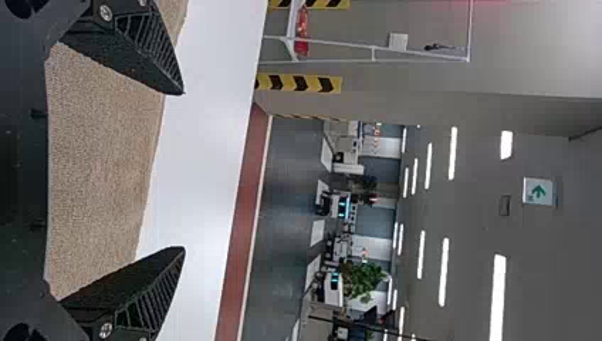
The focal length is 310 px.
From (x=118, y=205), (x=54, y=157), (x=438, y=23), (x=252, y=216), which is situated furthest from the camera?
(x=252, y=216)

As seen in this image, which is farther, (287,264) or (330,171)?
(330,171)

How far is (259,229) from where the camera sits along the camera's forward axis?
341.7cm

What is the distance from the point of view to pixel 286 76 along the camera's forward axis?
225.6cm

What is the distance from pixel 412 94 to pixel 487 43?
1.860 ft

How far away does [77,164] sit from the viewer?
256 millimetres

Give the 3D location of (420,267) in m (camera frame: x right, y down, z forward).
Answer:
(2.888, 2.469, 7.688)

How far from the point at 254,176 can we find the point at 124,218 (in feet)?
9.38

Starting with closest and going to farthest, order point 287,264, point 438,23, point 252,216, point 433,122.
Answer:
point 438,23
point 433,122
point 252,216
point 287,264

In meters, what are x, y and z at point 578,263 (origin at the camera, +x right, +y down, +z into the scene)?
(2.089, 0.722, 2.341)

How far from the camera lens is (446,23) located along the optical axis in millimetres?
2095

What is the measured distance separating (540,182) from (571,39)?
4.095ft

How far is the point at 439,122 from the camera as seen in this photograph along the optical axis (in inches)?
103.91

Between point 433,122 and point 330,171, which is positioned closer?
point 433,122

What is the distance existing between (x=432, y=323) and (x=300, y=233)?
11.287 feet

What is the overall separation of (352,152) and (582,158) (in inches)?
265.87

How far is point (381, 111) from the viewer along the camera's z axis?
255.4cm

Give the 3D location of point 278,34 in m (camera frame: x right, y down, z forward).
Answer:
(-0.200, -1.009, 2.308)

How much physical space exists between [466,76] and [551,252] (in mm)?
1860

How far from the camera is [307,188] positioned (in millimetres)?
5677

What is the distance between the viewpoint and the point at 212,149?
1.643 ft

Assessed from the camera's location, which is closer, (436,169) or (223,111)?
(223,111)

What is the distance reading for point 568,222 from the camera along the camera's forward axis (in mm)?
2498
